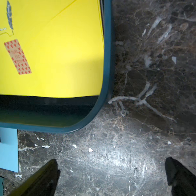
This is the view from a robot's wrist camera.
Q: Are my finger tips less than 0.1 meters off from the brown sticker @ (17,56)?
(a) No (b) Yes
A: a
